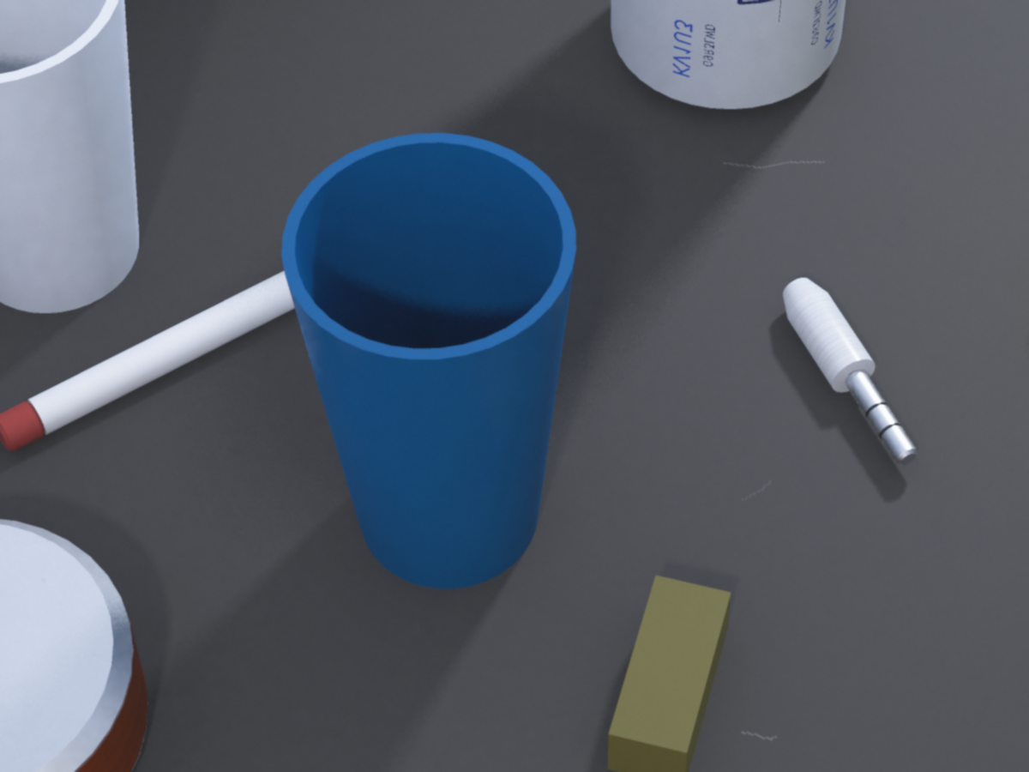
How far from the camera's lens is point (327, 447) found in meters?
0.671

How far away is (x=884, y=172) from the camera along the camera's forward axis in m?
0.725

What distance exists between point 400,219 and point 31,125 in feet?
0.329

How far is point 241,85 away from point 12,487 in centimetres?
15.4

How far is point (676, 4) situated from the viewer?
705 millimetres

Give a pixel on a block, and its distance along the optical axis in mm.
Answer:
(669, 678), 606 mm

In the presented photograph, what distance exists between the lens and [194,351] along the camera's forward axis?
683 mm

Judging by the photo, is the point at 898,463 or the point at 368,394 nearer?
the point at 368,394

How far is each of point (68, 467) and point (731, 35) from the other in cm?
22.0

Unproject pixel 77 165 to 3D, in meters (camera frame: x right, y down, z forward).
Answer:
(-0.113, -0.057, 0.651)

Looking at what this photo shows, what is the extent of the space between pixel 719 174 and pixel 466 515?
0.163 m

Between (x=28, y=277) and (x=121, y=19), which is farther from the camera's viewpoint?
(x=28, y=277)

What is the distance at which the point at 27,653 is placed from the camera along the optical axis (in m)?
0.594

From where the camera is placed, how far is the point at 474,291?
24.48 inches

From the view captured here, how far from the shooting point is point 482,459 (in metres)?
0.591

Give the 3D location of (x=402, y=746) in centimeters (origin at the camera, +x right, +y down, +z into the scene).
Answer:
(-2.7, 8.9, 61.6)

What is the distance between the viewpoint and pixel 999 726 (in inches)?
24.27

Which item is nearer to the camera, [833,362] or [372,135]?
[833,362]

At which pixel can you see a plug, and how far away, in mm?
(843,360), 669 mm
